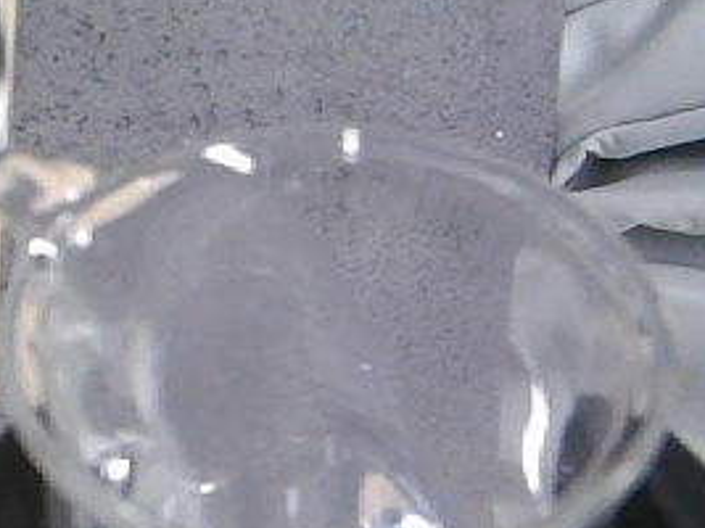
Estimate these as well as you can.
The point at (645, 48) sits 57.8 cm from the camera.
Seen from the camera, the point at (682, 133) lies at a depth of 55.2 cm.
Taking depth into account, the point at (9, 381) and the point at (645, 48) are 51.3 cm apart.
